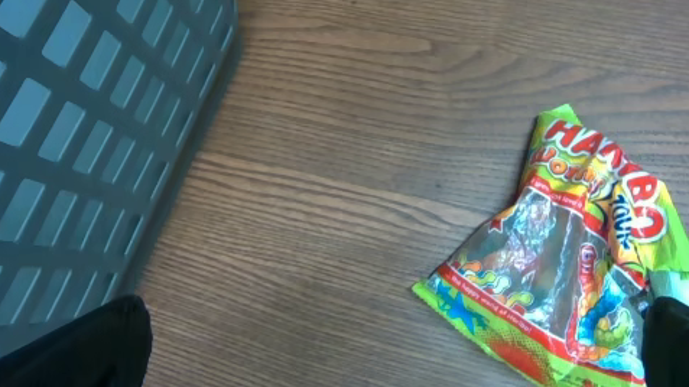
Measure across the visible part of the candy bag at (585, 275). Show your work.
Real size ≈ 13.4 cm
Edges: (517, 369), (656, 181)
Apparent size = sqrt((656 - 517)^2 + (369 - 181)^2) = 234 px
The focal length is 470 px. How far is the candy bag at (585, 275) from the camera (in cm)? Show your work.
Distance from the camera = focal length * real size / apparent size = 470 * 13.4 / 234 = 26.9 cm
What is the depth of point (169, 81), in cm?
27.0
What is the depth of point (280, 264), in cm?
32.0
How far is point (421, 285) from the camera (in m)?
0.299
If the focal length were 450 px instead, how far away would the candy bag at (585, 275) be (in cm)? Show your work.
Distance from the camera = focal length * real size / apparent size = 450 * 13.4 / 234 = 25.8 cm
